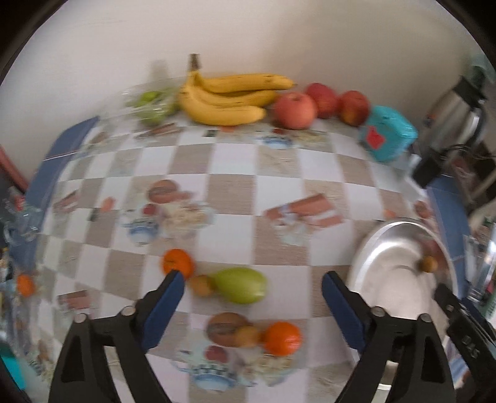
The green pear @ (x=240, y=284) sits 16.9 centimeters from the camera.
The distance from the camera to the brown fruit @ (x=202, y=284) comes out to 17.9 centimeters.
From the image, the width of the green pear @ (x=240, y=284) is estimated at 4.9 centimeters.
